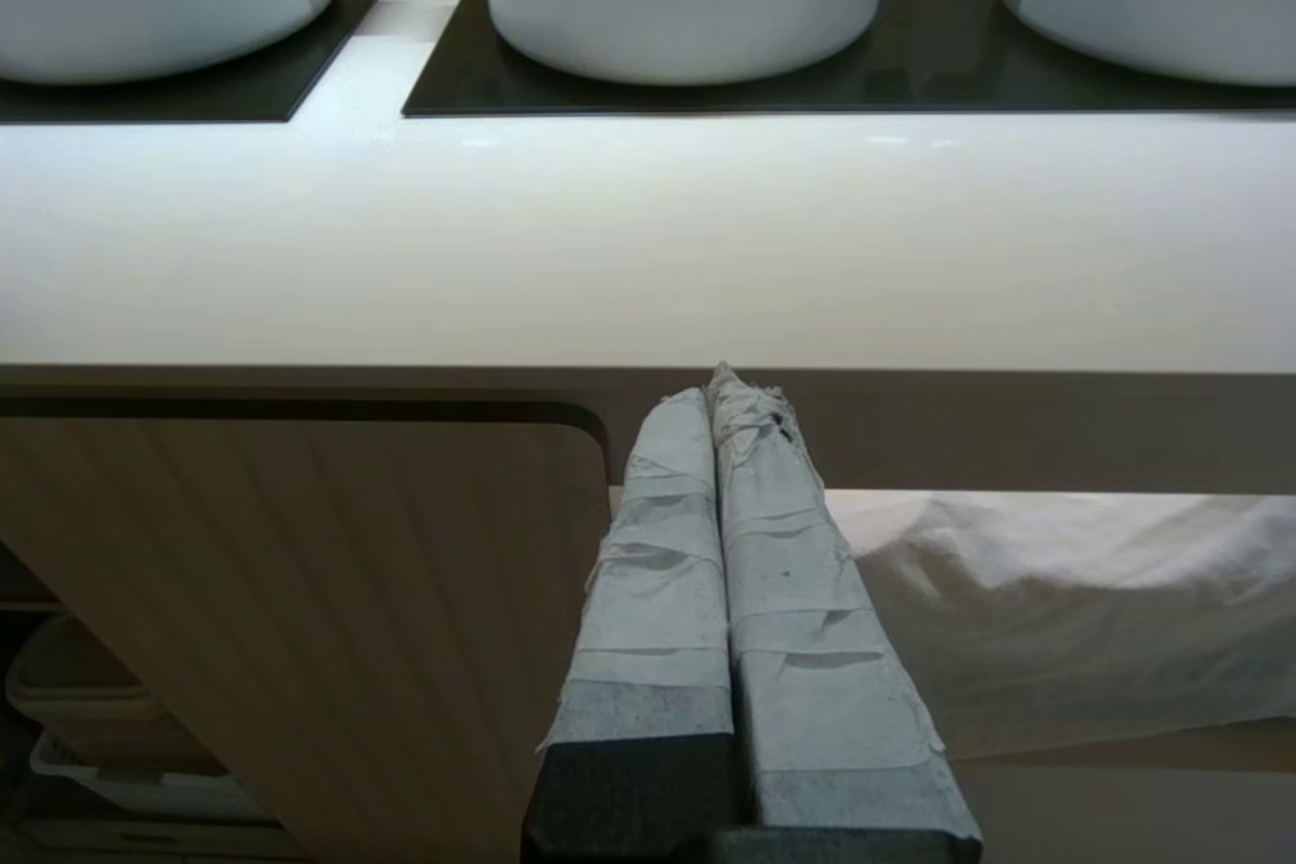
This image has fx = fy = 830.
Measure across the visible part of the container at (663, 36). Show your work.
Real size ≈ 26.3 cm
Endpoints: (503, 36), (858, 36)
Size in pixels = 858 - 503 = 355 px
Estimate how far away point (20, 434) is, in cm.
43.6
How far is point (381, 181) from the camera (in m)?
0.508
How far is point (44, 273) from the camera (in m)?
0.452
